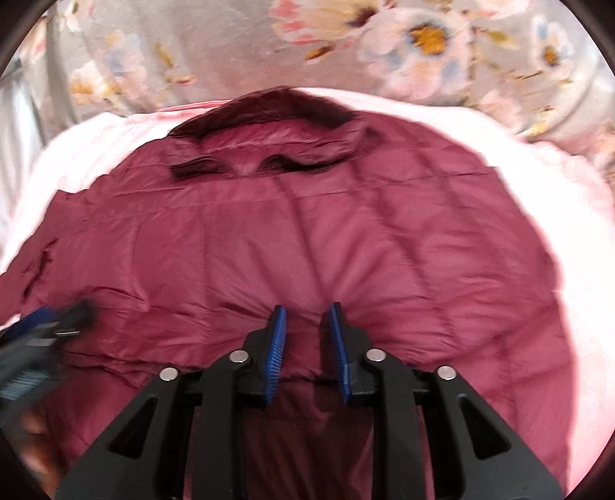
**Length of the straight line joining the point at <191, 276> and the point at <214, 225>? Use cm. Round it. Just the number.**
5

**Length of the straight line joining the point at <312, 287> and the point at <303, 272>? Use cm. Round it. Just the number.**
1

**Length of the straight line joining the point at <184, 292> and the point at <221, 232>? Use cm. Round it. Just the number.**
5

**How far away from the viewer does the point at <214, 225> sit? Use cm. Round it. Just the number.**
17

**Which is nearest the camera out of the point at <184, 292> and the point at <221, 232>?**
point at <184, 292>

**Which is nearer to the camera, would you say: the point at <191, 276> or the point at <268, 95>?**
point at <191, 276>

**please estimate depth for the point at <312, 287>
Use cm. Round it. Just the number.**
12

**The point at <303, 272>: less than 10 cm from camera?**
No

